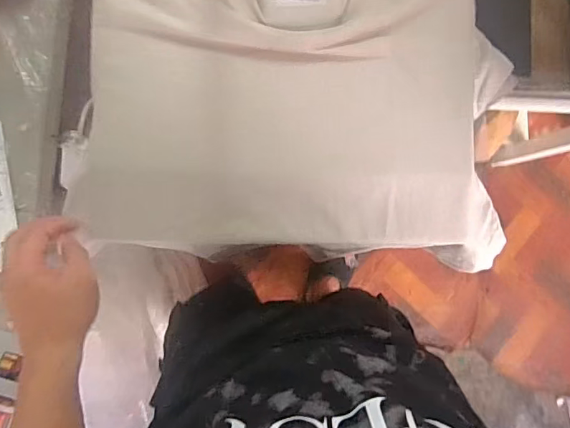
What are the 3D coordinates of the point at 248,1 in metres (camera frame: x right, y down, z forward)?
(-0.039, -0.228, 0.477)

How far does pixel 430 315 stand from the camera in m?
1.427

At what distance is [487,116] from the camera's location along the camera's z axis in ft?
3.440

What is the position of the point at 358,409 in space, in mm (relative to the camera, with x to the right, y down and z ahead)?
(51, 133, 341)

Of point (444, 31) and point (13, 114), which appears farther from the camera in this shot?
point (13, 114)

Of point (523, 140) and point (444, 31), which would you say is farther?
point (523, 140)

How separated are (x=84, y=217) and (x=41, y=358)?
0.144 m

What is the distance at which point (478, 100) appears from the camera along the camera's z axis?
56.8 cm

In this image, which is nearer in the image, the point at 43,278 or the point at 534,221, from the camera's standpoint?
the point at 43,278

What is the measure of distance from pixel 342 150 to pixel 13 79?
449 millimetres

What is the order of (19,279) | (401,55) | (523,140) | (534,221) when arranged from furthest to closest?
1. (534,221)
2. (523,140)
3. (401,55)
4. (19,279)

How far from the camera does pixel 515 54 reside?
627 mm

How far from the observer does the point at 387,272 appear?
142.5 centimetres

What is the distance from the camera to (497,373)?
56.59 inches

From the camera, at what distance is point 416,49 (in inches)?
18.81

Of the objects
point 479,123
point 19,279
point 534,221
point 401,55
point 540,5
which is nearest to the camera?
point 19,279

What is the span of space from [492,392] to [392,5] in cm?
131.0

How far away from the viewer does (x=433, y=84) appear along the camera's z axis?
48.3cm

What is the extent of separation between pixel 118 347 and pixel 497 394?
3.724 feet

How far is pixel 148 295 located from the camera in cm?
91.6

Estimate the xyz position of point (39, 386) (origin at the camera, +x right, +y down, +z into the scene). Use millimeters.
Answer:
(-203, 140, 415)

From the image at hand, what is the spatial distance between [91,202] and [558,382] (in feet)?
4.861

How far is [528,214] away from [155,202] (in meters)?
1.272
